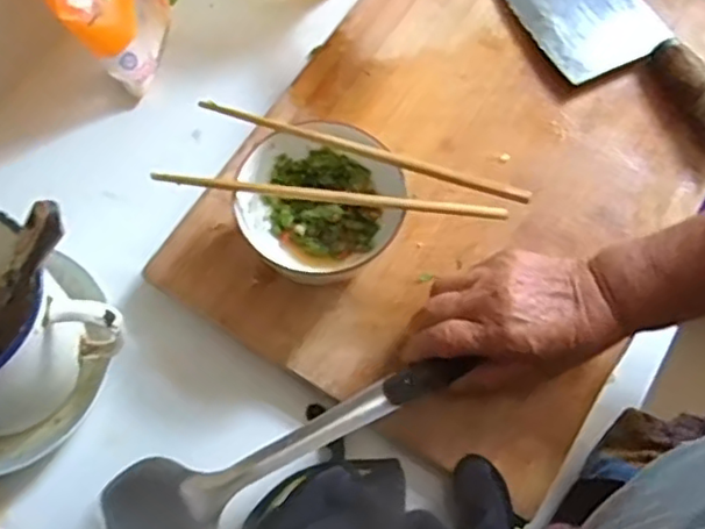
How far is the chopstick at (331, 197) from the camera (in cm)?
48.8
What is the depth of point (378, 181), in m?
0.489
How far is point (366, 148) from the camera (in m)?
0.495
